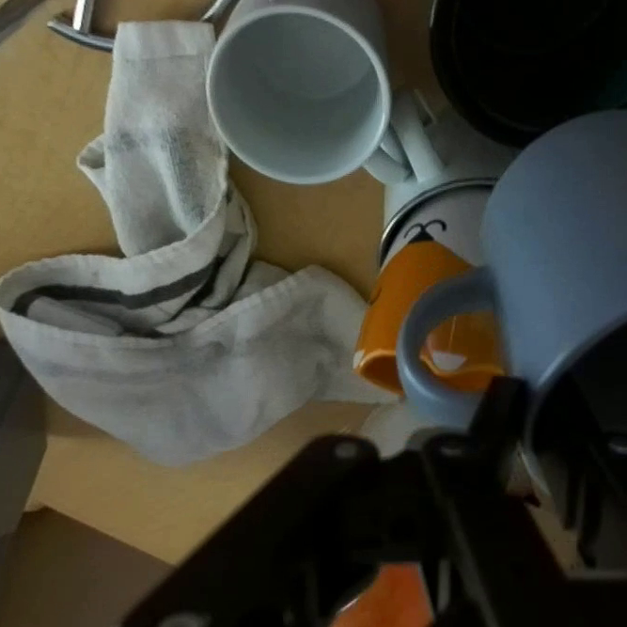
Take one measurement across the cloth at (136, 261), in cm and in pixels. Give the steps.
Actual span ≈ 16.9 cm
Edge pixels: (4, 335), (245, 201)
Apparent span = √((245 - 4)² + (335 - 201)²) = 276 px
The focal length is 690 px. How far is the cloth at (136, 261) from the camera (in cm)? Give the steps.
Depth = focal length · actual span / apparent span = 690 · 16.9 / 276 = 42.2 cm
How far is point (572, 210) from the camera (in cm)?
16.3
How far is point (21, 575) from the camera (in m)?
0.594
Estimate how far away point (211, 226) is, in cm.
36.8
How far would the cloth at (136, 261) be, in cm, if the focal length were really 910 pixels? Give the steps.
Depth = focal length · actual span / apparent span = 910 · 16.9 / 276 = 55.7 cm
